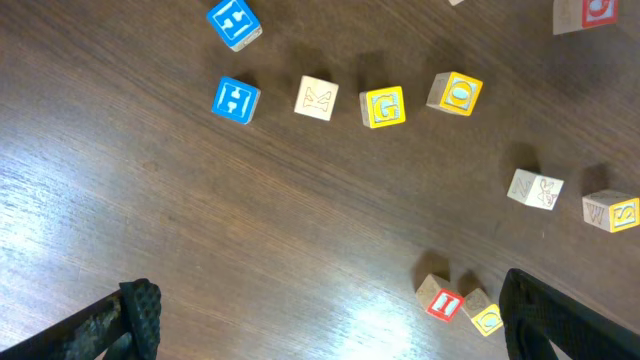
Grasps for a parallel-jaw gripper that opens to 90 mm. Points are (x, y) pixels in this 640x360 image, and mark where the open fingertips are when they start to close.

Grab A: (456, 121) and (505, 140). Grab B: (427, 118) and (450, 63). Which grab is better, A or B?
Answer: B

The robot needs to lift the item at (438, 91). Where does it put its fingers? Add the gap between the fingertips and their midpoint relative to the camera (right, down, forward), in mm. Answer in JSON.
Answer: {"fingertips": [[431, 126], [458, 59]], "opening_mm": 63, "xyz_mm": [114, -80, 296]}

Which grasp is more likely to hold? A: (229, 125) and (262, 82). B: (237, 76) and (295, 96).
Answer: A

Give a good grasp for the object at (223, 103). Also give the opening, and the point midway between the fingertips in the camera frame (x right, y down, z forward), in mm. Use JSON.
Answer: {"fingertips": [[210, 89], [268, 111]], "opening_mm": 53, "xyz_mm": [-71, -70, 283]}

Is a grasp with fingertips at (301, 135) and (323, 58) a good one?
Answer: Yes

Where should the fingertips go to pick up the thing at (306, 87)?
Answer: [[285, 91], [342, 105]]

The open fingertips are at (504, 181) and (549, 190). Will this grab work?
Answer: Yes

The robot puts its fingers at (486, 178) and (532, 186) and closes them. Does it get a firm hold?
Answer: No

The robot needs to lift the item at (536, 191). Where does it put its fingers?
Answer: [[521, 159], [533, 209]]

